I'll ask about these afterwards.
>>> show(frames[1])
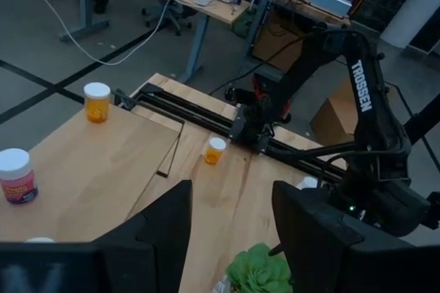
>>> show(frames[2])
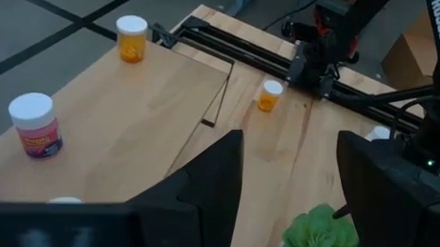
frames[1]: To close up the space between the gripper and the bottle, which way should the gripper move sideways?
left

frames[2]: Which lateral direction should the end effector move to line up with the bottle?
left

